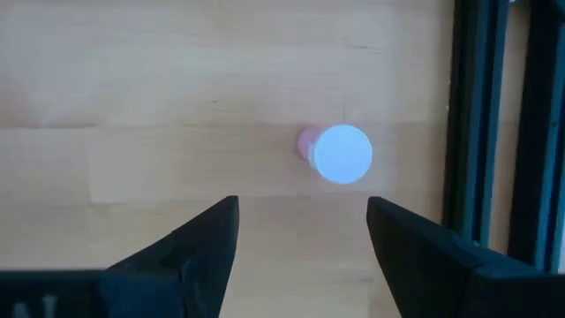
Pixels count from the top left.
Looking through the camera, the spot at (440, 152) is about 19.6 centimetres away.
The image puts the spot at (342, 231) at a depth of 19.7 centimetres.
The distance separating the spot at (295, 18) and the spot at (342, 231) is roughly 14.3 centimetres.
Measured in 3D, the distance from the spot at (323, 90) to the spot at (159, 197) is 12.6 centimetres.
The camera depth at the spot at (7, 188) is 17.3 centimetres.
